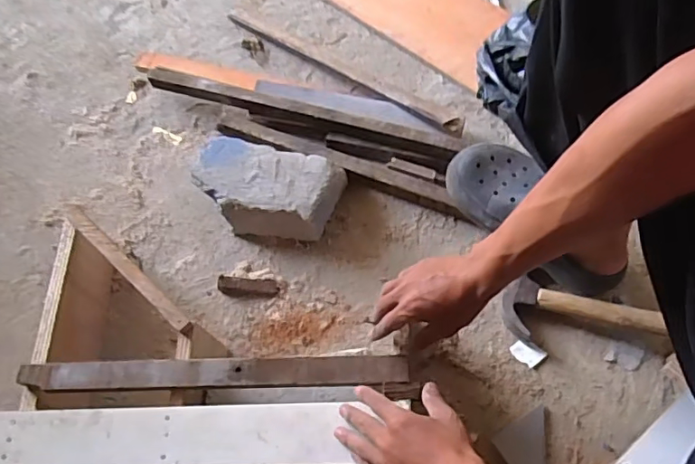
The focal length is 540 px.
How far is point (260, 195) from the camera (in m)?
0.780
